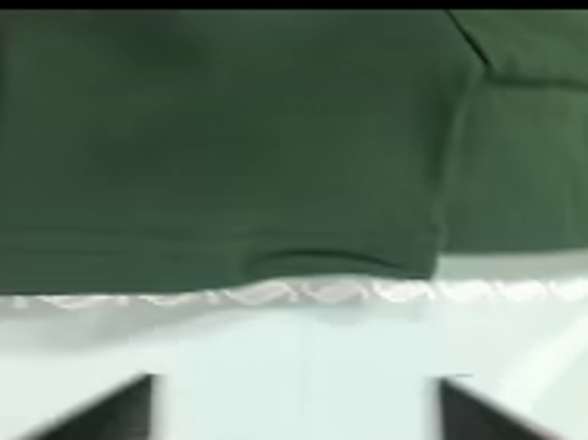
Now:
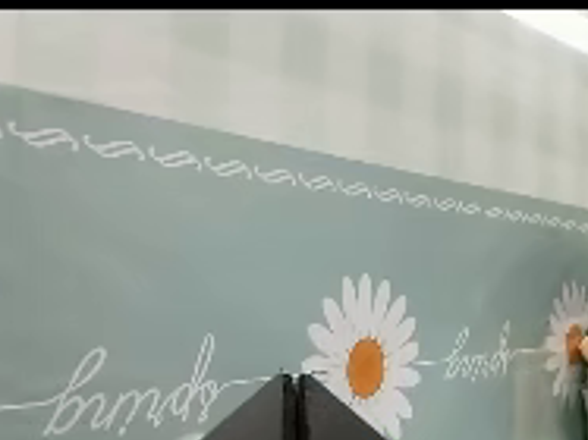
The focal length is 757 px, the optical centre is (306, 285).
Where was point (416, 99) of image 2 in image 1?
out of view
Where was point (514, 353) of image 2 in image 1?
out of view
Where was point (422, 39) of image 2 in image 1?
out of view
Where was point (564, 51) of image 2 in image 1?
out of view
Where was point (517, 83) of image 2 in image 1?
out of view
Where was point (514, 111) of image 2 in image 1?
out of view
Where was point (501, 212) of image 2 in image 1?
out of view
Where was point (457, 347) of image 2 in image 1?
out of view
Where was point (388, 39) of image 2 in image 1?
out of view
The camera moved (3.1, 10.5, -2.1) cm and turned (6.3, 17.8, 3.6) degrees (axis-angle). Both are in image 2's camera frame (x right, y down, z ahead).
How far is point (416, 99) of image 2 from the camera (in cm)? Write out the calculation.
In image 1: out of view, so can't triangulate
Depth ≈ 52.7 cm
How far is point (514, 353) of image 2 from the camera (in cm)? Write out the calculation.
In image 1: out of view, so can't triangulate
Depth ≈ 62.4 cm
